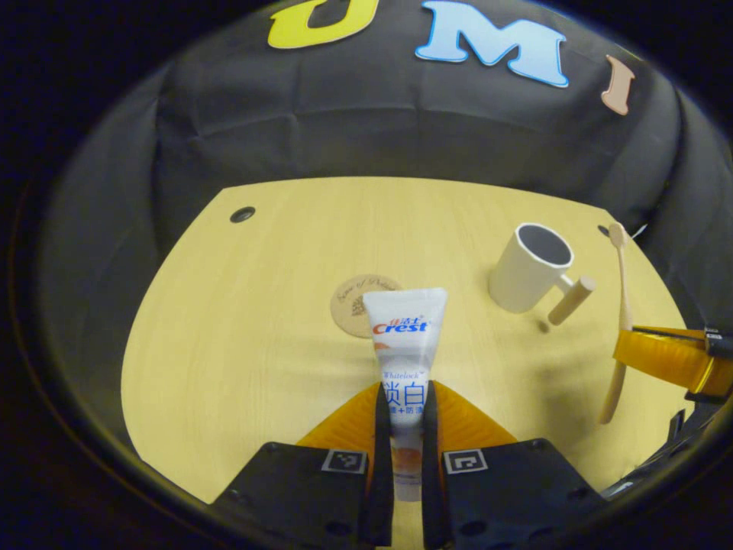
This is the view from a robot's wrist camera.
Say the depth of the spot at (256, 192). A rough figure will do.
553 mm
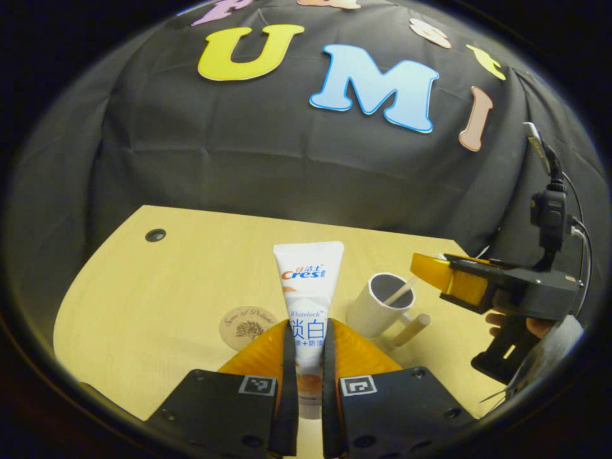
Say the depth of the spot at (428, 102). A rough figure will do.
477 mm
